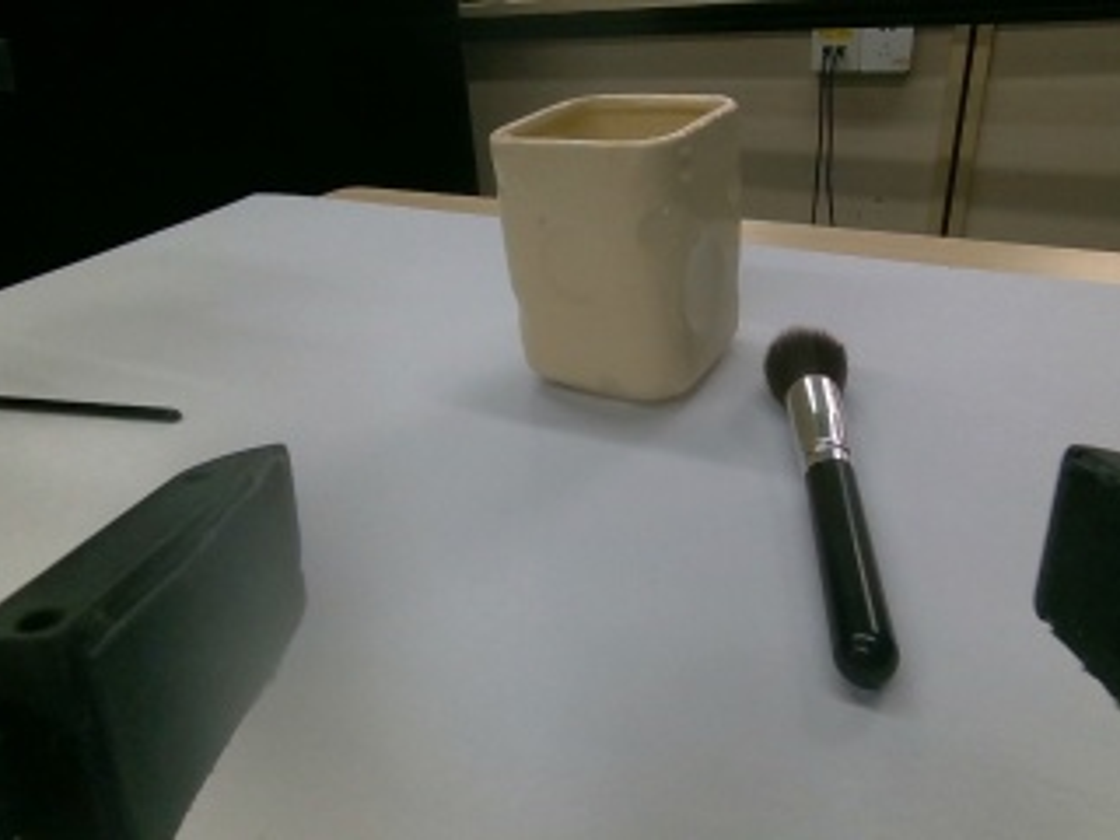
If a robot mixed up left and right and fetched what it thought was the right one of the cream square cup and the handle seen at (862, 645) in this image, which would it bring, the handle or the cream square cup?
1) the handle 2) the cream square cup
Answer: 2
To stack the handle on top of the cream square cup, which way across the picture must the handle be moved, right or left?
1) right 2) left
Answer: 2
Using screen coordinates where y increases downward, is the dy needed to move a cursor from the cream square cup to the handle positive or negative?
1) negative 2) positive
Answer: 2
